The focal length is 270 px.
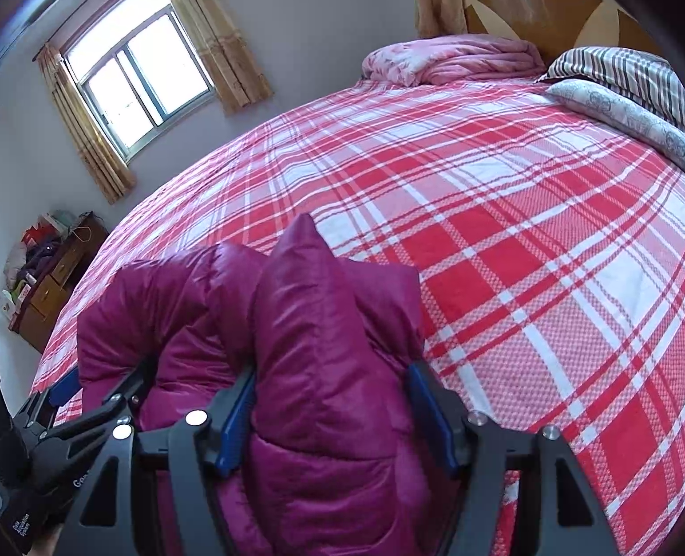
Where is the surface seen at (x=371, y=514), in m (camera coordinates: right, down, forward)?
(0.010, 0.072, 0.059)

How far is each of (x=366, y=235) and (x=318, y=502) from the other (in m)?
0.17

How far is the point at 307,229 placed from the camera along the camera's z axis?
11.8cm

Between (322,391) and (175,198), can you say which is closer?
(322,391)

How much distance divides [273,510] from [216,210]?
0.39 meters

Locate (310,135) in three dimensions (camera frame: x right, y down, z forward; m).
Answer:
(-0.060, -0.281, 0.480)

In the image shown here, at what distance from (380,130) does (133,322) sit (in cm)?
39.1

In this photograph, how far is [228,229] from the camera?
11.77 inches

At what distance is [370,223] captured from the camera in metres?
0.21

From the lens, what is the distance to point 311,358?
0.08 meters

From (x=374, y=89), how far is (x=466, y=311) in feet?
2.81

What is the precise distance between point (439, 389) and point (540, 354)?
0.06 metres

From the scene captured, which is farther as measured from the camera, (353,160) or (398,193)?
(353,160)

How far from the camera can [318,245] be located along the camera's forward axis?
4.45 inches

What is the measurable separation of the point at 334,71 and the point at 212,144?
1.02 metres

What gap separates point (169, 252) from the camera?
13.36 inches

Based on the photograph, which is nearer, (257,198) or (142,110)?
(257,198)

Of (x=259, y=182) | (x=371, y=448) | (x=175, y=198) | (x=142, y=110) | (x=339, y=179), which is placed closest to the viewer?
(x=371, y=448)

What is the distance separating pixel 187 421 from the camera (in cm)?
6.4

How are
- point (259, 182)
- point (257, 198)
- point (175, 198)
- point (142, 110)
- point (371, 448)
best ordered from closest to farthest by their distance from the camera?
point (371, 448) < point (257, 198) < point (259, 182) < point (175, 198) < point (142, 110)

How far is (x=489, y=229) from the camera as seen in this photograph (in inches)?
6.29

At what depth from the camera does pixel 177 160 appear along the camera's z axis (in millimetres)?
1662

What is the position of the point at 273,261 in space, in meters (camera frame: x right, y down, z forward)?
(-0.029, -0.007, 0.112)
